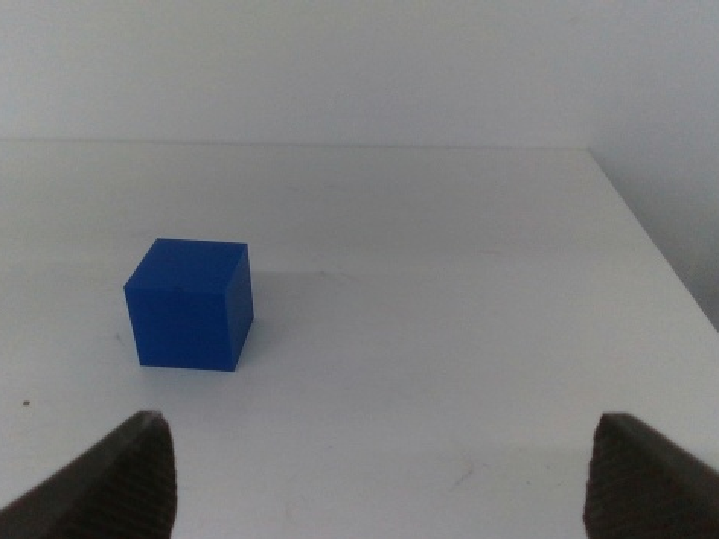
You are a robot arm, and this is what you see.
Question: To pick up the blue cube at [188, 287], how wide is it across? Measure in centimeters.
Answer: 7.0

